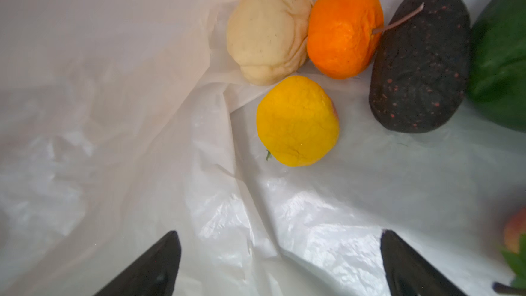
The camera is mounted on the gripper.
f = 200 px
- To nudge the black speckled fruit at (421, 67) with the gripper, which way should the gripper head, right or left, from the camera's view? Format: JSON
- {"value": "right"}
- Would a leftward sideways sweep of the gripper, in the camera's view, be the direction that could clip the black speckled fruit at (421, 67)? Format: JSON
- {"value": "no"}
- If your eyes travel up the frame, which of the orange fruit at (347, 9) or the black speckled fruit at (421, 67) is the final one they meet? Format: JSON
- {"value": "the orange fruit"}
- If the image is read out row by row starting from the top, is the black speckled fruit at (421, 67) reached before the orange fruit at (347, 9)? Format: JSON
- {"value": "no"}
